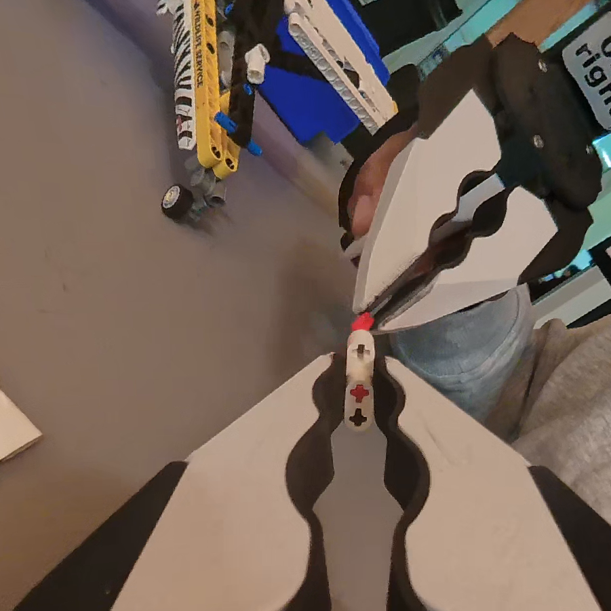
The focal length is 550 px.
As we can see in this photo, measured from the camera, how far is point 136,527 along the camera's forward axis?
8.0cm

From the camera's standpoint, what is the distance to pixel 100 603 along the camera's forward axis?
0.07 metres

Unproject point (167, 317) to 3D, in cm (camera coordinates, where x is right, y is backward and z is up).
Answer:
(-5.1, -21.9, -0.8)

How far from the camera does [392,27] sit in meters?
2.12

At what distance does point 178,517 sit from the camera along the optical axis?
0.08 metres

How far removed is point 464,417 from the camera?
10.2 centimetres

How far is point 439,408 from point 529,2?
3.05m

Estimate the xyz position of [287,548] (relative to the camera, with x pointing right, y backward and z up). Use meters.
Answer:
(-0.003, -0.074, -0.035)

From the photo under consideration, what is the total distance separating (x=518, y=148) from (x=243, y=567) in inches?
7.96

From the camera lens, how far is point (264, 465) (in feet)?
0.30

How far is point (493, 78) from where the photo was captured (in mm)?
223

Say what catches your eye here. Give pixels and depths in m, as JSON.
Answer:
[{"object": "small white beam", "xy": [359, 386], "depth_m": 0.137}, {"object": "blue bin", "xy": [306, 101], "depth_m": 0.541}, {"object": "red axle", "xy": [361, 321], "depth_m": 0.159}]

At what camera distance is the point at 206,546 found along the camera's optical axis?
7.6 centimetres
